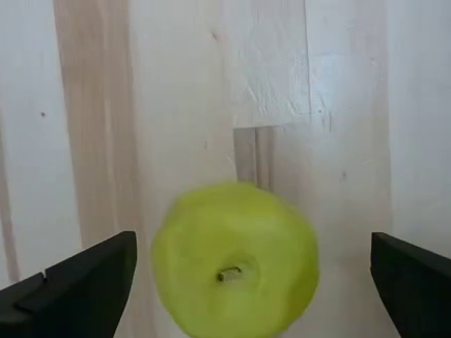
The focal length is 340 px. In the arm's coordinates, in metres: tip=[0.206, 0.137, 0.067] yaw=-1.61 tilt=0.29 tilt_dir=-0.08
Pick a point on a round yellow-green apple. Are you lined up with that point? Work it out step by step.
Round yellow-green apple: pixel (234, 263)
Where the gripper would land: (250, 236)
Gap right in the image ≈ -0.007 m
Gap up in the image ≈ -0.011 m
Image right, in the arm's axes = (cos(yaw), sin(yaw)) = (cos(-1.61), sin(-1.61)) = (-0.039, -0.999)
Image up, in the arm's axes = (-sin(yaw), cos(yaw)) = (0.999, -0.039)
Move = gap right × image right + gap up × image up = -0.007 × (-0.039, -0.999) + (-0.011) × (0.999, -0.039) = (-0.011, 0.007) m
Goal = tip + move = (0.206, 0.137) + (-0.011, 0.007) = (0.195, 0.144) m
Length of the move = √((-0.011)² + 0.007²) = 0.013 m
Lined up (within 0.02 m)? 0.013 < 0.02, so yes
